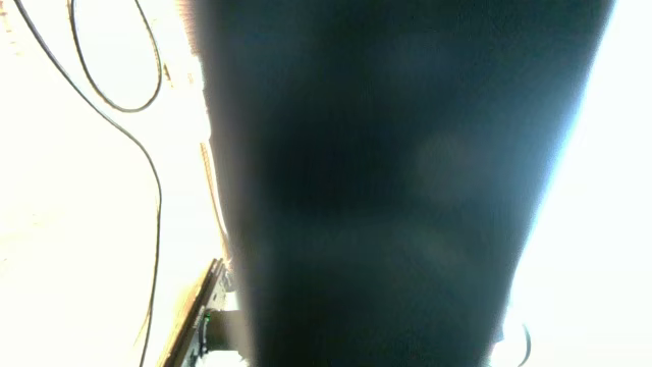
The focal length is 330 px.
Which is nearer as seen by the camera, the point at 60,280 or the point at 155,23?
the point at 60,280

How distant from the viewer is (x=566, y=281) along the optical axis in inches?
46.95

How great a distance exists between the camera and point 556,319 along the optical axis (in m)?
1.246

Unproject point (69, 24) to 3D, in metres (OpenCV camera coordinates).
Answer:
(-0.263, -0.163, 0.335)

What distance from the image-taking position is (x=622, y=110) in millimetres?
970

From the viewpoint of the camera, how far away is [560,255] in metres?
1.160

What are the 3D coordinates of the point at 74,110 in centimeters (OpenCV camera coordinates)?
(-25.9, -7.5, 33.6)

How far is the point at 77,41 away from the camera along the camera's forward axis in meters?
0.345

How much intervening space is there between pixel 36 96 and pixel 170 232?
0.865ft

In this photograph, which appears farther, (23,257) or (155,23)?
(155,23)

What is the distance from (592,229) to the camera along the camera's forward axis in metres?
1.124

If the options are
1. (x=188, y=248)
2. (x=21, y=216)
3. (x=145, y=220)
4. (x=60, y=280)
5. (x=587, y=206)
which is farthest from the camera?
(x=587, y=206)

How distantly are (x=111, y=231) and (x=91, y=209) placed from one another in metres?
0.040

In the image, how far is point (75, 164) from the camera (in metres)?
0.334

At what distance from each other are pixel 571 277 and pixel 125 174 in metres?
1.420

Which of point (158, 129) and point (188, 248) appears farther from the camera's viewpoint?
point (188, 248)

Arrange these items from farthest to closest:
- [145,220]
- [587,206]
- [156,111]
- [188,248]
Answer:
[587,206] > [188,248] > [156,111] > [145,220]

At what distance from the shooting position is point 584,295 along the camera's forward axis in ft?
3.969

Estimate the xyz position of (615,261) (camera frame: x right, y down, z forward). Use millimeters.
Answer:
(1025, 275, 1163)

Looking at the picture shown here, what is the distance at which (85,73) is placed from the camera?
0.352 meters

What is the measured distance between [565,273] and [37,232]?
1458 millimetres

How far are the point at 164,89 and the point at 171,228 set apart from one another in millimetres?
218

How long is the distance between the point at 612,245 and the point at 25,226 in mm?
1532
